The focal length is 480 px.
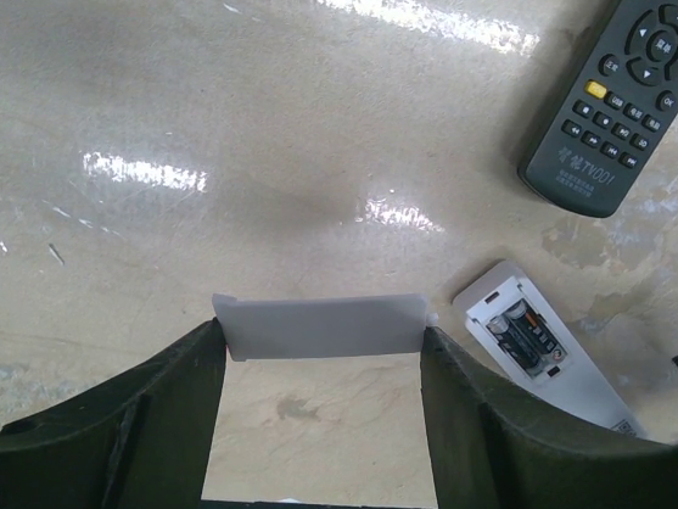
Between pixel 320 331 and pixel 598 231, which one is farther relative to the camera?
pixel 598 231

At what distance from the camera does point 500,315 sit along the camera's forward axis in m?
0.216

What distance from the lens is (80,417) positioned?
76 mm

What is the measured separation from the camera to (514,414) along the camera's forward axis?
0.079 m

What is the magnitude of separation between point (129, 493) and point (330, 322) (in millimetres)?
69

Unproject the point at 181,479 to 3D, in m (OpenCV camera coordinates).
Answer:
(-0.035, 0.050, 0.106)

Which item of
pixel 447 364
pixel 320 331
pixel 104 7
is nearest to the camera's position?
pixel 447 364

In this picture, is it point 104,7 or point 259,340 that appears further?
point 104,7

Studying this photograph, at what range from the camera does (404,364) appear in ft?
0.797

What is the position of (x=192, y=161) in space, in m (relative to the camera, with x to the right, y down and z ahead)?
(-0.059, -0.037, 0.192)

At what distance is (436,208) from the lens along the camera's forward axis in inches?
8.27

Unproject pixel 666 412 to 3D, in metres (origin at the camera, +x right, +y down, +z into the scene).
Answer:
(0.196, 0.094, 0.276)

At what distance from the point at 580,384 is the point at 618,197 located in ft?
0.320

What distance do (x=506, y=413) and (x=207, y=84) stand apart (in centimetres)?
15.7

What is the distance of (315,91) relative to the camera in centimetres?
18.5

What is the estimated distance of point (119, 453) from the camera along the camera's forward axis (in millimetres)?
76

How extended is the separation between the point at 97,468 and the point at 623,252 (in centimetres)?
23.8

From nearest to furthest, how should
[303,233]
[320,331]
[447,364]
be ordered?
[447,364]
[320,331]
[303,233]

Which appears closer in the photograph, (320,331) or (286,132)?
(320,331)

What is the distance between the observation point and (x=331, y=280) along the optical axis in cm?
21.9

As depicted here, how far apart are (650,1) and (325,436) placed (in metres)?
0.241

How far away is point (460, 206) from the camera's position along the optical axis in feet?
0.690

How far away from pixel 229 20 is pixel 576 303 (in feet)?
0.674
